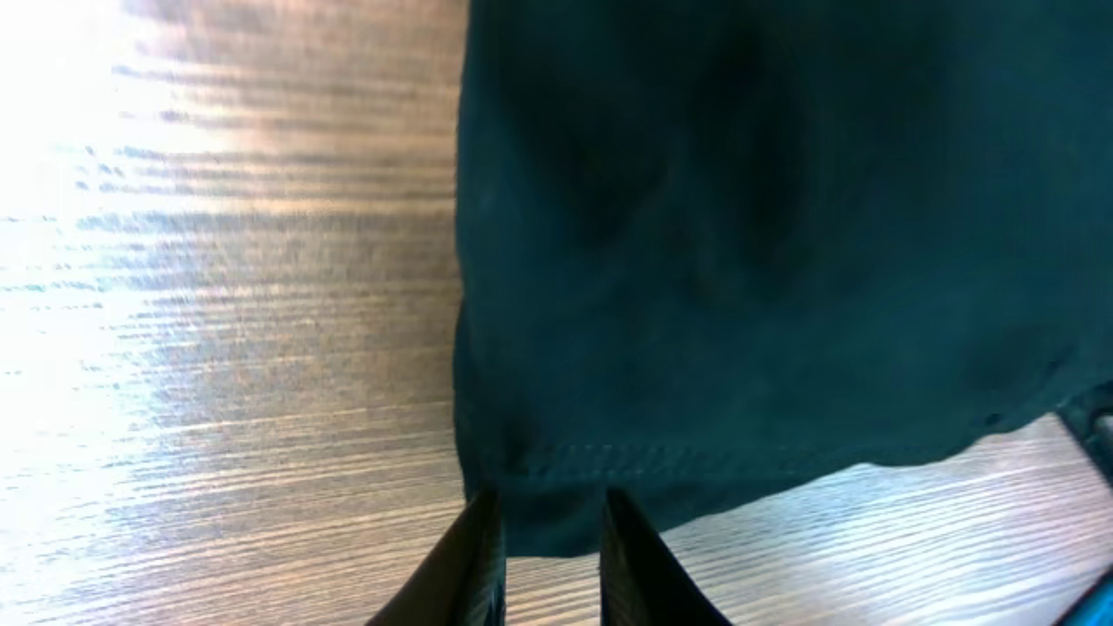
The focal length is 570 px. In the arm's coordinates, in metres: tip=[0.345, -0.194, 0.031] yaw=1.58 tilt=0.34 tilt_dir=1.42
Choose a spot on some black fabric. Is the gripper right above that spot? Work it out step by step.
Black fabric: pixel (786, 218)
Going straight down, the gripper lands at: (495, 380)
Offset right in the picture ~ 0.072 m
Offset up in the picture ~ 0.031 m
Picture right, in the arm's axes = (cos(yaw), sin(yaw)) = (cos(1.58), sin(1.58)) = (-0.009, 1.000)
Picture up, in the arm's axes = (-sin(yaw), cos(yaw)) = (-1.000, -0.009)
Move = offset right * picture right + offset up * picture up = 0.072 * (-0.009, 1.000) + 0.031 * (-1.000, -0.009) = (-0.032, 0.072) m
Goal = tip + move = (0.345, -0.194) + (-0.032, 0.072) = (0.313, -0.122) m
Distance to move = sqrt((-0.032)**2 + 0.072**2) = 0.079 m
Lined up (within 0.02 m)? 0.079 >= 0.02, so no
